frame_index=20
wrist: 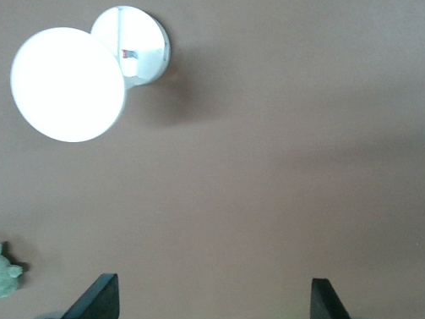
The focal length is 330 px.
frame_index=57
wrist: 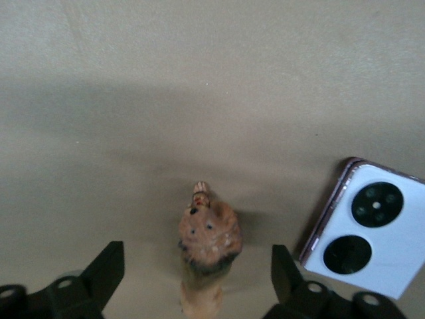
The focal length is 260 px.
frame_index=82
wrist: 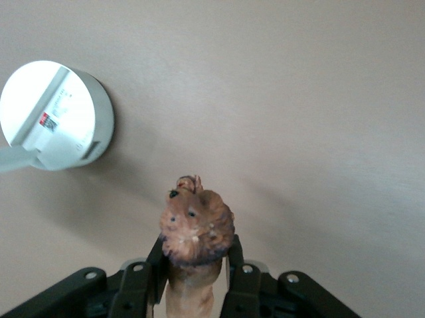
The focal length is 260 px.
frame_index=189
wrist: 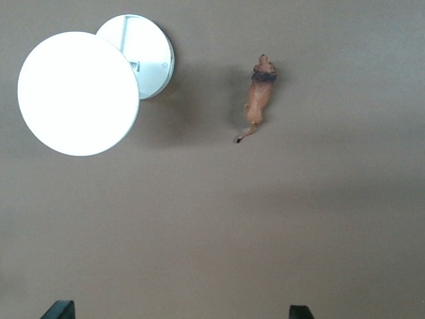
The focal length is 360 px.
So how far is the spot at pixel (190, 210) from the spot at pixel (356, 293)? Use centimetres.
32.5 centimeters
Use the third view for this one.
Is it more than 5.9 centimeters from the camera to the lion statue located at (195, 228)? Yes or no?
yes
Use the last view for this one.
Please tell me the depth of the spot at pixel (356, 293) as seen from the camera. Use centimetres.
61.6 centimeters
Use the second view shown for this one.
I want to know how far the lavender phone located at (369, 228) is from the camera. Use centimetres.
16.9 centimeters
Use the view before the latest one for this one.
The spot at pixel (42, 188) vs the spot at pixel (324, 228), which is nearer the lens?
the spot at pixel (324, 228)
